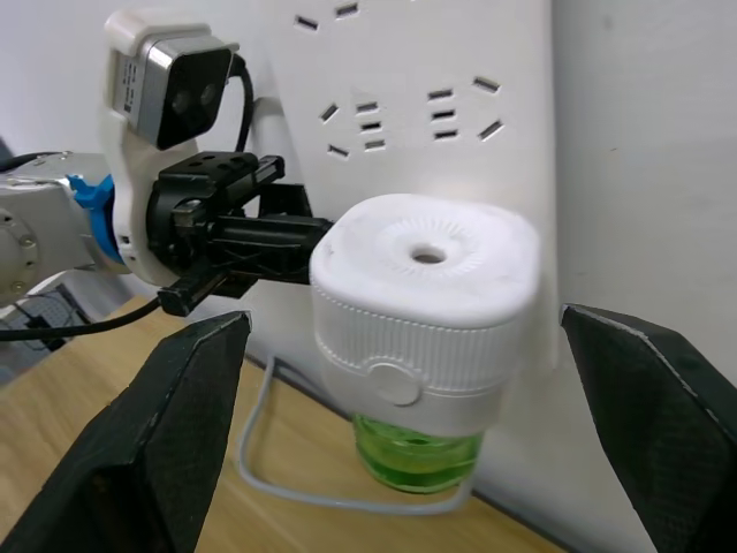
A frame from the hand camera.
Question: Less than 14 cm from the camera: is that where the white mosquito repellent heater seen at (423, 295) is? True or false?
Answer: True

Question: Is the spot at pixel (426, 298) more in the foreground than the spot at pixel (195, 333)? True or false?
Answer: False

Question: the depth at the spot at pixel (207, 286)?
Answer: Around 18.9 cm

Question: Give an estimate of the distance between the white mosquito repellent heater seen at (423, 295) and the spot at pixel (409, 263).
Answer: Around 1.6 cm

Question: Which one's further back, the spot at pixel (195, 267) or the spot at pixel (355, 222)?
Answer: The spot at pixel (195, 267)

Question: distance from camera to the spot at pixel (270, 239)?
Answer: Around 18.4 cm

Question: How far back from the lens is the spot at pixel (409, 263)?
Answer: Around 12.2 cm

